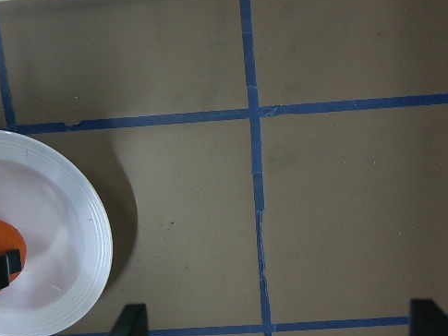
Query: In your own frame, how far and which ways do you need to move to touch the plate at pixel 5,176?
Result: Left: 0.254 m, up: 0.006 m, forward: 0.275 m
